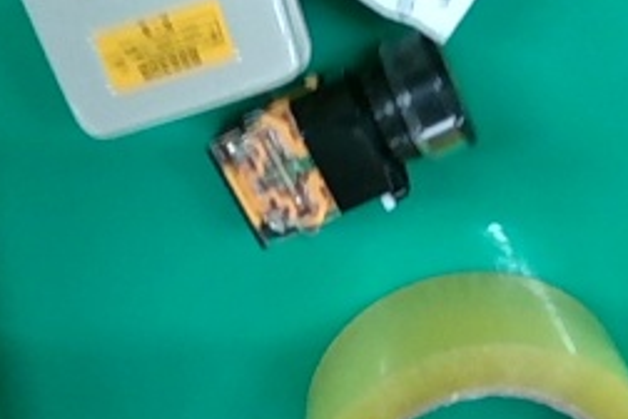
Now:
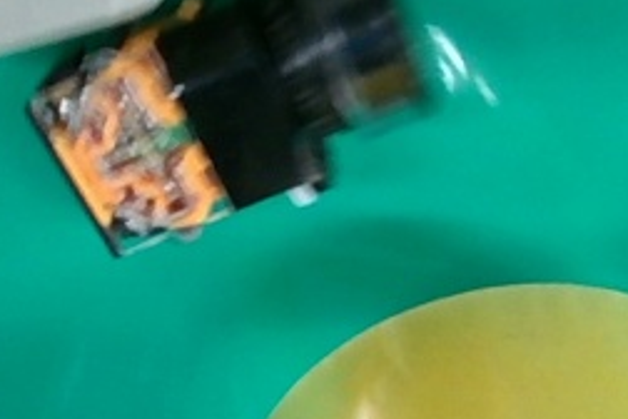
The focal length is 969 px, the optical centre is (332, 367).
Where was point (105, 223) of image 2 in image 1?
[257, 225]
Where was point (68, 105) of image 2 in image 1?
[234, 147]
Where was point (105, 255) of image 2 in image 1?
[257, 248]
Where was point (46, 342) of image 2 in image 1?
[211, 326]
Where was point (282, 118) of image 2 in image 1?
[375, 149]
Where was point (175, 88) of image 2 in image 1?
[302, 133]
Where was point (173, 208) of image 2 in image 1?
[301, 213]
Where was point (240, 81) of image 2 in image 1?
[346, 126]
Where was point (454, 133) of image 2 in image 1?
[499, 162]
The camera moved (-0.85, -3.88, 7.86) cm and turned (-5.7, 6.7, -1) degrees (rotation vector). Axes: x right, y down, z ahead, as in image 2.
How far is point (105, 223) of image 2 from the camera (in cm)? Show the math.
Match in image 1: (257, 225)
Lens distortion: small
Without the rotation = (257, 225) rotated by (5.7, -6.7, 1) degrees = (142, 119)
Shift in y = 119 − 223 = -104 px
Pixels from centre = 119 − 367 = -248 px
Depth = (focal length × move down − pixels from centre × move ahead) / shift = (969 × (-3.88) − (-248) × 7.86) / (-104) = (-3759.72 − (-1949.28)) / (-104) = -1810.44 / (-104) = 17.4 cm
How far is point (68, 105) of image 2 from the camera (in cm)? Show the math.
Match in image 1: (234, 147)
Lens distortion: small
Without the rotation = (234, 147) rotated by (5.7, -6.7, 1) degrees = (118, 35)
Shift in y = 35 − 105 = -70 px
Pixels from centre = 35 − 367 = -332 px
Depth = (focal length × move down − pixels from centre × move ahead) / shift = (969 × (-3.88) − (-332) × 7.86) / (-70) = (-3759.72 − (-2609.52)) / (-70) = -1150.2 / (-70) = 16.4 cm
